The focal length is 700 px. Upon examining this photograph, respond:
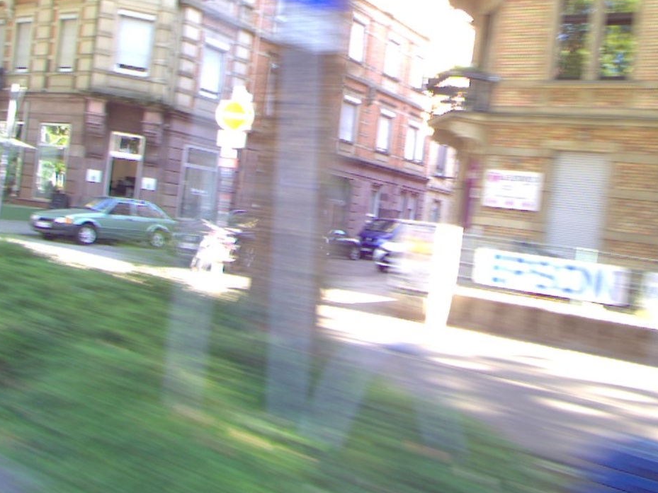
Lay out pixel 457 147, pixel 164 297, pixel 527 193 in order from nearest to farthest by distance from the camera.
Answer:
pixel 164 297
pixel 527 193
pixel 457 147

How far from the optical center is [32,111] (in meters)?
27.6

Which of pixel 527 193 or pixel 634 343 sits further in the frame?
pixel 527 193

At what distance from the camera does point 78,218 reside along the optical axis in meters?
18.8

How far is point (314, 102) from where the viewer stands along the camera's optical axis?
15.0 feet

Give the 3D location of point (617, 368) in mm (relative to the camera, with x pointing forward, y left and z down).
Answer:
(8124, -3472, 1409)

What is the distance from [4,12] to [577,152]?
23661mm

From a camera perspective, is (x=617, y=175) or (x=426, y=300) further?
(x=617, y=175)

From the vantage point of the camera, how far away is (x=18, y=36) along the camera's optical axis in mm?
28799

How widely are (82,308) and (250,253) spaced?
4.10ft

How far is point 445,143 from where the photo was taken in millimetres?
18553

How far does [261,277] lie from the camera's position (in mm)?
4601

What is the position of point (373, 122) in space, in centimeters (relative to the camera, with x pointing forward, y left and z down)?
(3677, -243, -629)

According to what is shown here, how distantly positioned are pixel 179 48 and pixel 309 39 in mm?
23404

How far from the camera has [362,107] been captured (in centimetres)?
3579

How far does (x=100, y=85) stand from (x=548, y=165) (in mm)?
15968

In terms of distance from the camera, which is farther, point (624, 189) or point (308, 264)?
point (624, 189)

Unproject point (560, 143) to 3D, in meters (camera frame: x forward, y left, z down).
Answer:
(15.57, -5.33, -2.26)

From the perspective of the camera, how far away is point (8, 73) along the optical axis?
94.4 ft

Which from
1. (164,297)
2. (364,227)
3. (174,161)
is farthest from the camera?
(364,227)

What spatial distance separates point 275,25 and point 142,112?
23395 millimetres

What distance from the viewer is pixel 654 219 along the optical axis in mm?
14330

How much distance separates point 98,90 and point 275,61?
852 inches
